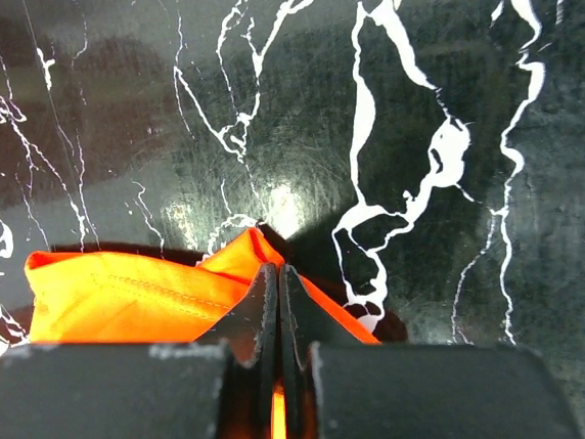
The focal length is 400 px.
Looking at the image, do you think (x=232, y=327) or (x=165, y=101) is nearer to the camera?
(x=232, y=327)

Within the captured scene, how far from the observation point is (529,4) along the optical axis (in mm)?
107

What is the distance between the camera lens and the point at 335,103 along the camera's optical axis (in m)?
0.13

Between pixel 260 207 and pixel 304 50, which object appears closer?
pixel 304 50

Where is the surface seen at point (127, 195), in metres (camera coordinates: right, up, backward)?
(-0.070, 0.010, -0.168)

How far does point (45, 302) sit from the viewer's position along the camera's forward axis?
185mm

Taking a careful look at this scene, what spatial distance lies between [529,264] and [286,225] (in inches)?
3.17

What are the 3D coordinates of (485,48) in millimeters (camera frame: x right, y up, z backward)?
(54, 48, -113)

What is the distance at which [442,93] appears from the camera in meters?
0.12

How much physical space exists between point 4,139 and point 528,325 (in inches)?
9.02

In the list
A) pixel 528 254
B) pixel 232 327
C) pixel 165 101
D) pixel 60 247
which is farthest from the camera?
pixel 60 247

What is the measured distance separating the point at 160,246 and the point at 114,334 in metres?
0.04

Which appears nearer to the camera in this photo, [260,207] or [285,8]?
[285,8]

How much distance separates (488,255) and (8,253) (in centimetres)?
22.5

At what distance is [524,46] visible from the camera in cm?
11.0

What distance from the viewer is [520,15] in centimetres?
10.8

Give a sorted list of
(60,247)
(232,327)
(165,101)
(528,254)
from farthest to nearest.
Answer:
(60,247) → (165,101) → (528,254) → (232,327)

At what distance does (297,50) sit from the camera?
12.9cm

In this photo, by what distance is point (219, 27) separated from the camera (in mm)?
135

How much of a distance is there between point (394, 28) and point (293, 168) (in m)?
0.05

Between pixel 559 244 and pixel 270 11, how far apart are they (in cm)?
11.5

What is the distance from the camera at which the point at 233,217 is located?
15.5cm

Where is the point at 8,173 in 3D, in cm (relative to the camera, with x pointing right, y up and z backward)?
(-13.6, 2.2, -18.7)
